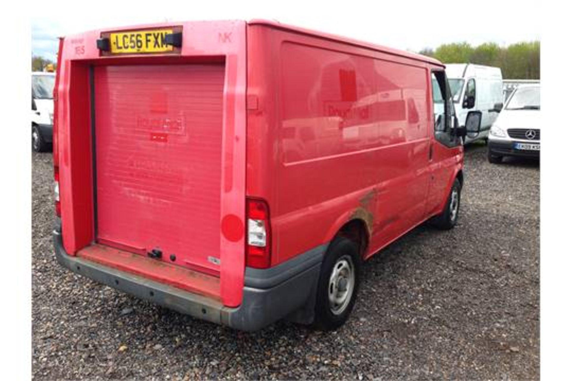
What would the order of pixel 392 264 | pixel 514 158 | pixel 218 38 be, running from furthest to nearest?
pixel 514 158 → pixel 392 264 → pixel 218 38

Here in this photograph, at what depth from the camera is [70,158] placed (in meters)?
3.68

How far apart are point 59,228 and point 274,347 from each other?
199 cm

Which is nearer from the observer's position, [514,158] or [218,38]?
[218,38]

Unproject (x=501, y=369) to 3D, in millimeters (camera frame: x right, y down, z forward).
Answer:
(1537, 1281, 3409)

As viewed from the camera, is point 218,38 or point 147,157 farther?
point 147,157

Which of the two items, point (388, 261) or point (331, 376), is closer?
point (331, 376)

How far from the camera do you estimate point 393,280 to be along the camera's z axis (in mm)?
4813

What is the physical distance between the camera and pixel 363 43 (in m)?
3.80

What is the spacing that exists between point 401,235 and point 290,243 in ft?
7.71

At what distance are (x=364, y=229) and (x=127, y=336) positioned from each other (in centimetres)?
209

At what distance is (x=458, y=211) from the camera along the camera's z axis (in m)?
7.11

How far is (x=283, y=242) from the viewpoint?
3010 millimetres

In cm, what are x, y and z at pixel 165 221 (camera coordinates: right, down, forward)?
(-90, 23, 355)

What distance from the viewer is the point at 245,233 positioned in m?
2.91

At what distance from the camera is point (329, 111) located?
336 cm

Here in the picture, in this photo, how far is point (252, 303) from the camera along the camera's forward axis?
2.91 metres

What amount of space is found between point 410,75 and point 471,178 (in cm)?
645

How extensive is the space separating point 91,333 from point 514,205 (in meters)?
7.04

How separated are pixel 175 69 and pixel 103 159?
1.05 metres

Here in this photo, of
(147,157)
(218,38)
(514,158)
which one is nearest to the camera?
(218,38)

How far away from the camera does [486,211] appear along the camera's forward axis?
759 cm

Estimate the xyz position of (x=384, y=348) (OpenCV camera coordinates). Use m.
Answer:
(0.74, 1.19, 3.58)
